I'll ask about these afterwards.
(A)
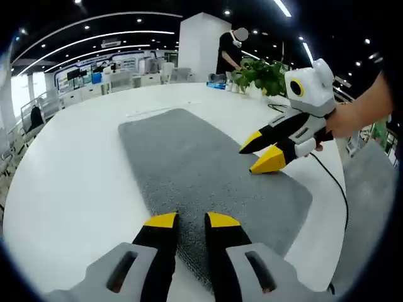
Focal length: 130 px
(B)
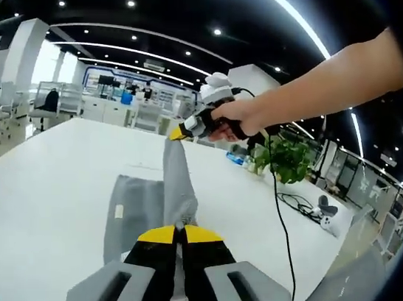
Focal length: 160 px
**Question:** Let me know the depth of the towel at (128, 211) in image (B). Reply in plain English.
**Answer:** By my estimate, the towel at (128, 211) in image (B) is 28.6 cm from the camera.

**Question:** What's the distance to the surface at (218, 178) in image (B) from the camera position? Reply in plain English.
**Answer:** By my estimate, the surface at (218, 178) in image (B) is 68.3 cm from the camera.

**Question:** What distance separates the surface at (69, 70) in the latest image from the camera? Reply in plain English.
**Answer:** The camera is separated from the surface at (69, 70) in the latest image by 400.9 cm.

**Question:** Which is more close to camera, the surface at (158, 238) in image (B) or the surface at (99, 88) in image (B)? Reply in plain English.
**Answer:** Comparing how far the surface at (158, 238) in image (B) and the surface at (99, 88) in image (B) are from the camera, the nearer is the surface at (158, 238) in image (B).

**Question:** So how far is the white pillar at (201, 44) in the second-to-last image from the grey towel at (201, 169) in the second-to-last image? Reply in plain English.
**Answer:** As the crow flies, the white pillar at (201, 44) in the second-to-last image to the grey towel at (201, 169) in the second-to-last image is 334.8 cm.

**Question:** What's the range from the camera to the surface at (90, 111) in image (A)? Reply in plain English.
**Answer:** The camera sees the surface at (90, 111) in image (A) at a depth of 42.1 cm.

